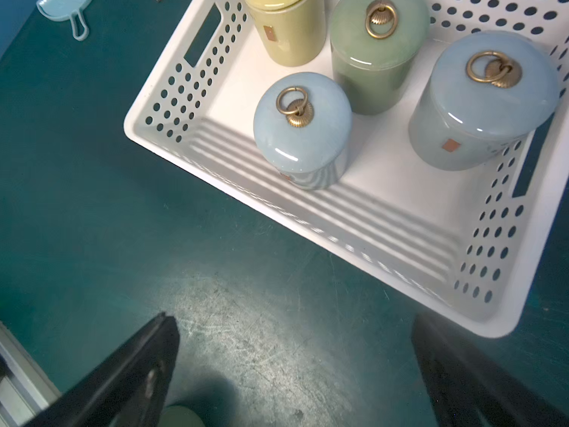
[request] Should I tell a person facing the camera to turn to their right from the pale blue-grey tea canister at (490,94) to find the green canister at (379,19)?
A) yes B) no
[reply] A) yes
[request] Suppose the pale blue-grey tea canister at (490,94) gets nudged to the right in the picture; would it end up more centred?
A) no B) yes
[reply] A) no
[request] Reading the image line by line, starting at the top like a page of text, which of the pale blue tea canister at (303,117) or the green canister at (379,19) comes later?
A) the pale blue tea canister B) the green canister
[reply] A) the pale blue tea canister
[request] If you pan a magnifier downward starting at the photo's top edge, which of the pale blue-grey tea canister at (490,94) or the green canister at (379,19) does it pass over first?
A) the pale blue-grey tea canister B) the green canister
[reply] B) the green canister
